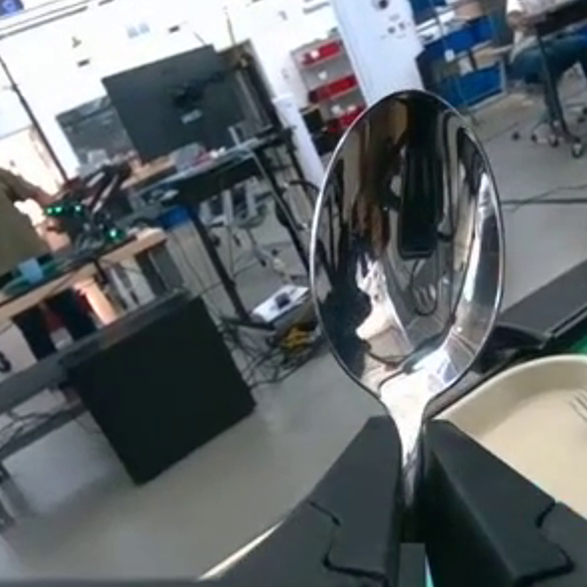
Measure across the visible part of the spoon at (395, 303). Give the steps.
Physical span ≈ 3.2 cm
Edges: (316, 303), (500, 303)
Span in pixels = 500 - 316 = 184 px
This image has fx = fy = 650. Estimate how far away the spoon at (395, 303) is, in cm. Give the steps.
Depth = focal length * physical span / span in pixels = 650 * 3.2 / 184 = 11.3 cm
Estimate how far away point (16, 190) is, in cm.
311.0
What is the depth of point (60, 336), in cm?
325.0
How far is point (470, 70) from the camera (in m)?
5.846
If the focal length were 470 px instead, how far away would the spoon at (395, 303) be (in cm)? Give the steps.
Depth = focal length * physical span / span in pixels = 470 * 3.2 / 184 = 8.2 cm
